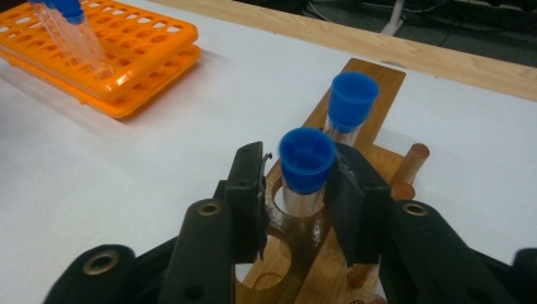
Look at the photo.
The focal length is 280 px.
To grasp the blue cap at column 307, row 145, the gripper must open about 1.5 cm.
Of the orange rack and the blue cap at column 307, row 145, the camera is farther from the orange rack.
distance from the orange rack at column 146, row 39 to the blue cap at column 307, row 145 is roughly 26.2 cm
